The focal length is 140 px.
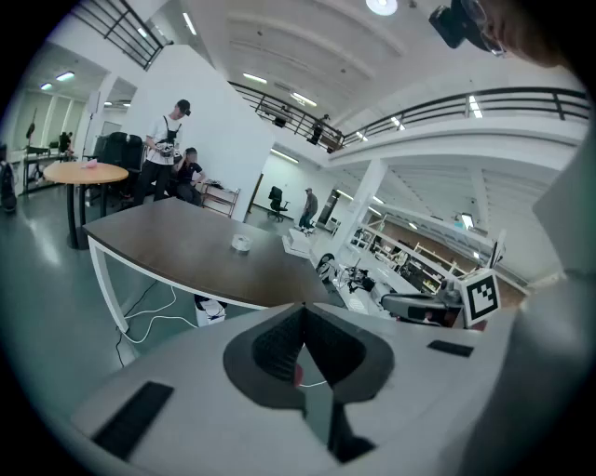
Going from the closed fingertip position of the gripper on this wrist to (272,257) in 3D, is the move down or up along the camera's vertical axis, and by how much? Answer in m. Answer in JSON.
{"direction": "down", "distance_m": 0.086}

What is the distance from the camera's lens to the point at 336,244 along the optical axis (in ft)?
9.097

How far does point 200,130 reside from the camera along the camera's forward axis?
2.048 meters

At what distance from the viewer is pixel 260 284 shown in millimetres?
578

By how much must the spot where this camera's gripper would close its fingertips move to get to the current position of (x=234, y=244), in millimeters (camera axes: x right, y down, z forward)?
(-389, 5, 655)

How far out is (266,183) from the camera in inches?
201.98

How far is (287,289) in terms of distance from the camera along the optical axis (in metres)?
0.628

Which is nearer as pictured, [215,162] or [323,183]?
[215,162]

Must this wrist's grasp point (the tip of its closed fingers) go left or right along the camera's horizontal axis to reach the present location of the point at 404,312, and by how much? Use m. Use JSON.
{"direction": "right", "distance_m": 0.154}

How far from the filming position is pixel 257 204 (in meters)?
5.306

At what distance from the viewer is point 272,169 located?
500.1 centimetres

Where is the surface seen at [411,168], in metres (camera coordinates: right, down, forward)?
(2.245, -1.343, 2.246)

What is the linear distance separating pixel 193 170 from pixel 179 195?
54.9 centimetres

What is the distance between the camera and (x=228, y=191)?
8.778 feet

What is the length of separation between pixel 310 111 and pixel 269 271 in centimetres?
584.1

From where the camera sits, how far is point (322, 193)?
231.27 inches

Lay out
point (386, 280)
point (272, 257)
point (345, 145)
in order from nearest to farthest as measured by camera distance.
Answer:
1. point (272, 257)
2. point (386, 280)
3. point (345, 145)

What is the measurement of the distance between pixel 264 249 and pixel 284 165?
500.5 cm

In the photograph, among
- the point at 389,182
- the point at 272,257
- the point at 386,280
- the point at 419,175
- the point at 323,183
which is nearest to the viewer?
the point at 272,257

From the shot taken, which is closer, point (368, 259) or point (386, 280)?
point (386, 280)

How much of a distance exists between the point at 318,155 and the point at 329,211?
2585 mm

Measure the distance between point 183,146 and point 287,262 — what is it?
319.8 centimetres

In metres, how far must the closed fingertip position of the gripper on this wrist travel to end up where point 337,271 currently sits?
2.527

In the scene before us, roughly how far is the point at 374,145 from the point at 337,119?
3.175 metres

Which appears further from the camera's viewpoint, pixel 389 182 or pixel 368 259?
pixel 389 182

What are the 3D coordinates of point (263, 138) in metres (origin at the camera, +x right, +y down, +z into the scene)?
(-0.786, -2.040, 2.584)

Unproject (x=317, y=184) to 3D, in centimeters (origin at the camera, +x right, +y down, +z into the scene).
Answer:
(70.9, -211.7, 566.0)
